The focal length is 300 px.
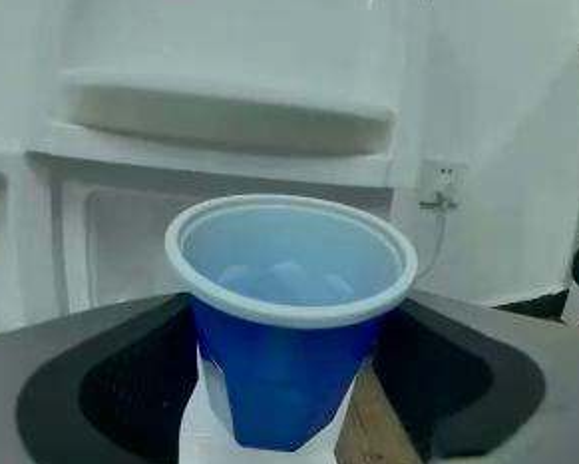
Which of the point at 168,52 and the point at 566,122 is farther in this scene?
the point at 566,122

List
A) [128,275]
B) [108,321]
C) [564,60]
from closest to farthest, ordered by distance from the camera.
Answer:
[108,321]
[128,275]
[564,60]

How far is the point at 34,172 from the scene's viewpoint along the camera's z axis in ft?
0.607

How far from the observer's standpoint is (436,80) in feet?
1.538

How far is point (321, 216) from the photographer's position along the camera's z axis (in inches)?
4.52

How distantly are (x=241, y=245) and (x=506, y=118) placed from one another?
0.664 meters

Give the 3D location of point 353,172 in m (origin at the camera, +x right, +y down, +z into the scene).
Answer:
(0.044, -0.040, 0.202)

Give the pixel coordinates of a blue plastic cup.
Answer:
(285,329)

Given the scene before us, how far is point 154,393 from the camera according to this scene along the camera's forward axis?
0.091m

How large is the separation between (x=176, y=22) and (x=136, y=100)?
8.6 cm

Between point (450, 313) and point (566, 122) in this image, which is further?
point (566, 122)

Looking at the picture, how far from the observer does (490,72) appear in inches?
18.88

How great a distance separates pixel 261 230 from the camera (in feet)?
0.382

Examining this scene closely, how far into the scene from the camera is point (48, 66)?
151 mm

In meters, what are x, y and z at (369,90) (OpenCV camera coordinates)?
(0.061, -0.103, 0.203)

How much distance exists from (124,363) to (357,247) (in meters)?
0.083

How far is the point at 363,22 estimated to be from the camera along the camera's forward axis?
193mm
